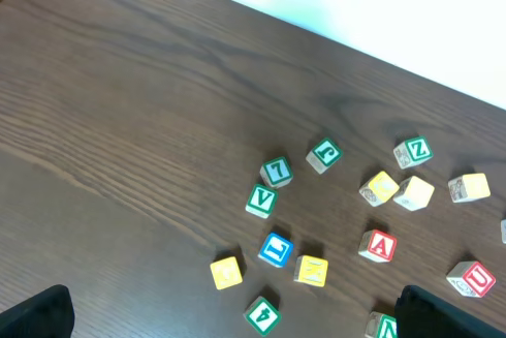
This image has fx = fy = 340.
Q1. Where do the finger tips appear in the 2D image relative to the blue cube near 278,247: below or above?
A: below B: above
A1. A

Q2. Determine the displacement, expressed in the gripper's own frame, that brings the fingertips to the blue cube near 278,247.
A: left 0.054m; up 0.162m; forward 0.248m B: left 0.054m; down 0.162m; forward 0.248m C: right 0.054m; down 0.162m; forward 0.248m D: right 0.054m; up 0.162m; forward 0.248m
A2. C

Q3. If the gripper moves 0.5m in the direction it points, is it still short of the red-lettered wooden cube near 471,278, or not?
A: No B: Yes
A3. A

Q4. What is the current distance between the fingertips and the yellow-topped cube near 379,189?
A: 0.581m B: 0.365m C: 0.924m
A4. B

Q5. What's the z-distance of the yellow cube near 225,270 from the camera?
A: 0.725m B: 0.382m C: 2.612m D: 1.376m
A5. B

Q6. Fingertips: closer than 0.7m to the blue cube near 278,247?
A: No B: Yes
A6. B

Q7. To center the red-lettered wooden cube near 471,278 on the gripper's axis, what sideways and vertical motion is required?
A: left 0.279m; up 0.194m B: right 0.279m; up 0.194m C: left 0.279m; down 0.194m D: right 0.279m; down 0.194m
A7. D

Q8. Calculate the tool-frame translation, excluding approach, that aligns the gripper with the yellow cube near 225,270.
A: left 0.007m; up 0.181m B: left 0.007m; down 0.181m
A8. B

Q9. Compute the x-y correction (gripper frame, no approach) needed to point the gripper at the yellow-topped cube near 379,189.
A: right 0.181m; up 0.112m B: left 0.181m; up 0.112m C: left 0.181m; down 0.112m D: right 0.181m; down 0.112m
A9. D

